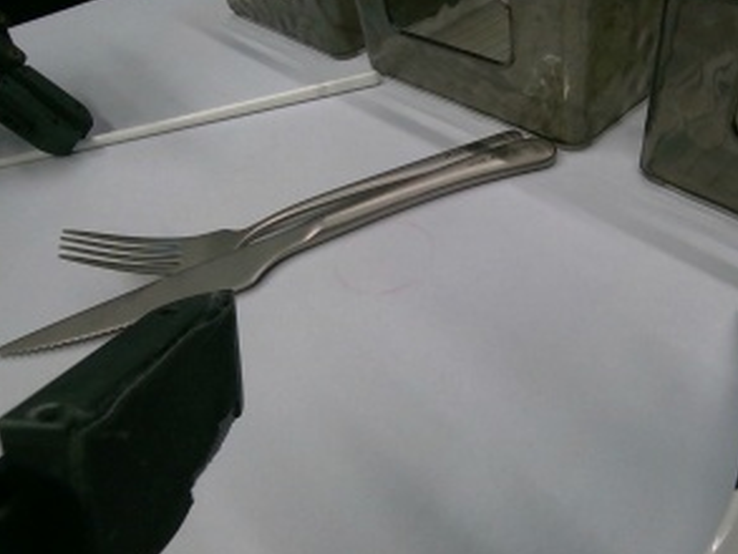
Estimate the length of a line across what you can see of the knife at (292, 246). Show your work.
Physical size ≈ 22.0 cm
Edges: (33, 352), (547, 144)
Apparent size = √((547 - 33)² + (352 - 144)²) = 554 px
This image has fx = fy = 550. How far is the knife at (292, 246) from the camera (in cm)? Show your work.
Depth = focal length · physical size / apparent size = 550 · 22.0 / 554 = 21.8 cm
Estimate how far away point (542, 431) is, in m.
0.154
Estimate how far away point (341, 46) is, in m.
0.331
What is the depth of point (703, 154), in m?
0.199
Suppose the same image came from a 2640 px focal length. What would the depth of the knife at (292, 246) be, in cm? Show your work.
Depth = focal length · physical size / apparent size = 2640 · 22.0 / 554 = 104.8 cm
